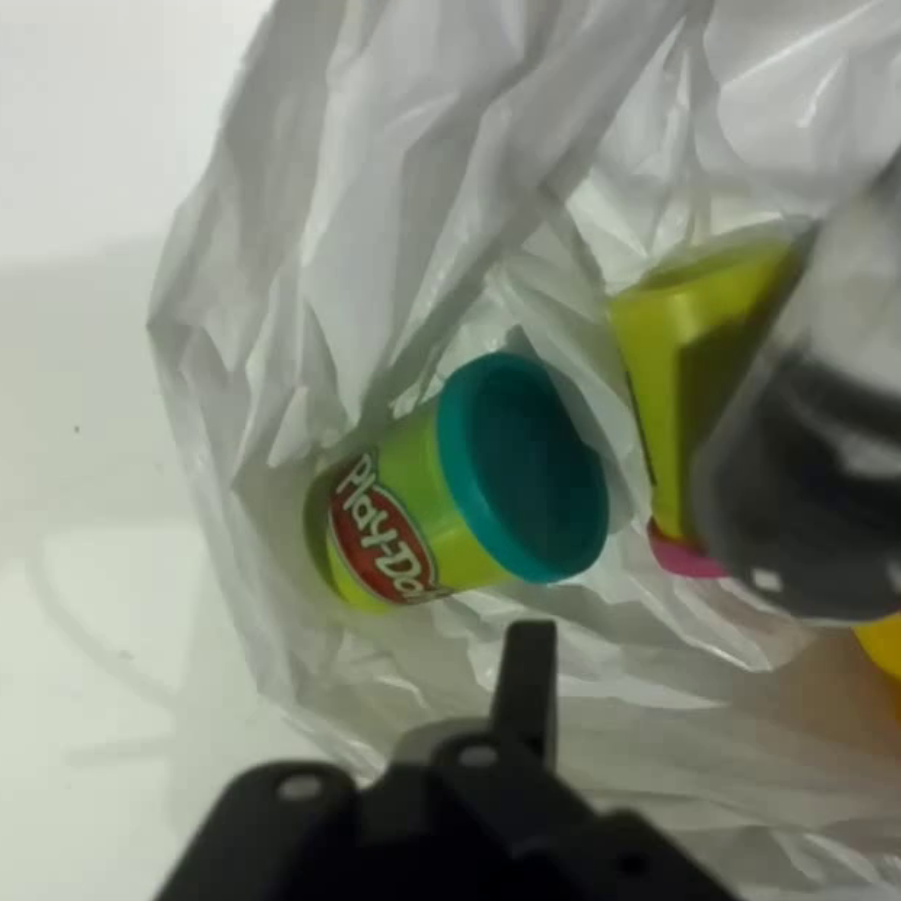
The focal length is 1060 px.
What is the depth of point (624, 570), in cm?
25.0
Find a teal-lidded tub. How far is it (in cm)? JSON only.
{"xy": [456, 494], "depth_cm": 20.7}
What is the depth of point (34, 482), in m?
0.290
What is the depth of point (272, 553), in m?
0.218
